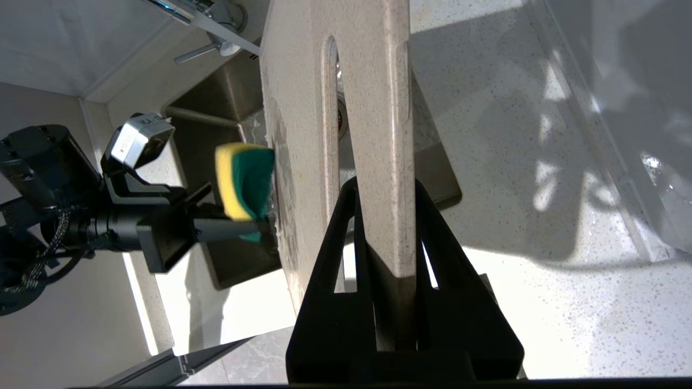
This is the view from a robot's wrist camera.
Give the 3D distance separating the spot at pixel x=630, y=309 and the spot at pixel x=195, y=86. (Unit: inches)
The distance is about 31.5 inches.
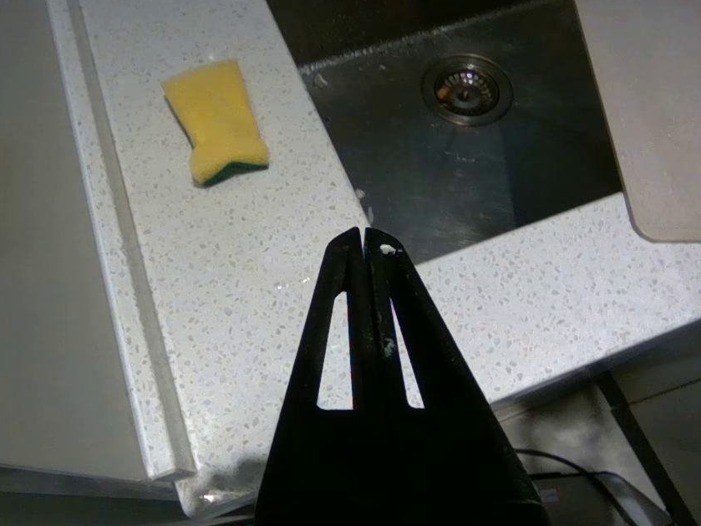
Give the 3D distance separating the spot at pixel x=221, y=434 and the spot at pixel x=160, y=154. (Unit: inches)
The distance is about 8.2 inches.
